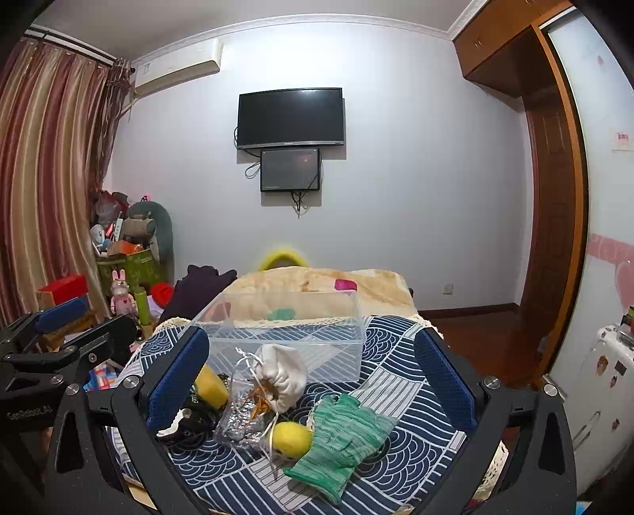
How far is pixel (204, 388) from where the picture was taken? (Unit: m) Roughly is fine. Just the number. 0.24
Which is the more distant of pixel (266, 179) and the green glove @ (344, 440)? pixel (266, 179)
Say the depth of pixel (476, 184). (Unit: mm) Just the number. 1518
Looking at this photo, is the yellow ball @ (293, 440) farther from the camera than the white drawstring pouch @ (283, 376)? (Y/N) N
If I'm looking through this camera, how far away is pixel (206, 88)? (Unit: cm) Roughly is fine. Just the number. 144
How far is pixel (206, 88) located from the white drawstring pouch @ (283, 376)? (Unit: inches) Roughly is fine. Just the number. 82
